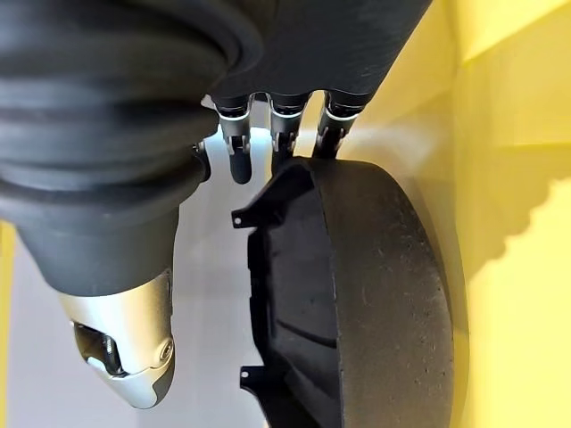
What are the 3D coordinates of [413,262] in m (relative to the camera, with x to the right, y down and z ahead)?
(0.057, 0.014, 0.114)

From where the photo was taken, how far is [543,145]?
0.104 metres

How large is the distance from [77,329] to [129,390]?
32 millimetres

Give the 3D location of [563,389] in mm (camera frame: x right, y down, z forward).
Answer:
(103, 57, 97)

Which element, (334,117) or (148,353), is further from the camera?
(334,117)

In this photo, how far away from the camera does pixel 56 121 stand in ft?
0.137

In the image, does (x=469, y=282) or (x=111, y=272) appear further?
(x=469, y=282)

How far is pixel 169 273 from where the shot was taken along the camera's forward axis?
0.075 metres

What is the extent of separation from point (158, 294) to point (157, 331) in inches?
0.57

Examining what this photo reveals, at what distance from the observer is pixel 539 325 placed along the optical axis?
0.343 ft

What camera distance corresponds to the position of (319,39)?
2.57 inches

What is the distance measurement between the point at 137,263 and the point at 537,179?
0.140m

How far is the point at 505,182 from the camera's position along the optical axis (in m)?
0.116

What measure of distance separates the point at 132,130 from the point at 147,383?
8.2 centimetres

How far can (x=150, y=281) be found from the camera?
0.069m

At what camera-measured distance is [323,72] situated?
0.079 metres

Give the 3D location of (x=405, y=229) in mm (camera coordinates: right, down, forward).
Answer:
(56, 1, 119)

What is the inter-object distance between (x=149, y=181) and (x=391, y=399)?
99 mm

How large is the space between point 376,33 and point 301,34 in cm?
1.7

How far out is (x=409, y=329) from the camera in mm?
103

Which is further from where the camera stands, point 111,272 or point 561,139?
point 561,139
